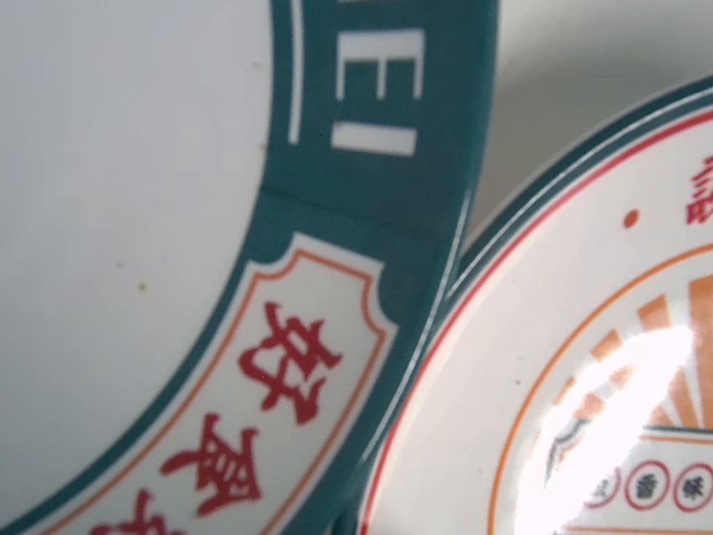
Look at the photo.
I need to know if point column 216, row 24 is closer than 0.1 m to the camera. Answer in JSON.
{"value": true}
What's the depth to point column 311, row 425? (Unit: meters) Answer in JSON.
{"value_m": 0.061}
how far away is point column 707, row 365 from the camera in this shot
(Unit: meters) Answer in JSON.
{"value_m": 0.108}
Which is the more distant of point column 173, row 41 and point column 697, row 397? Answer in JSON.
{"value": "point column 697, row 397"}
What's the range from the camera to point column 609, row 266? (Unit: meters) Answer in JSON.
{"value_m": 0.097}
In this picture, how far from the camera is point column 580, row 288? (Unit: meters) Answer in JSON.
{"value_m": 0.095}
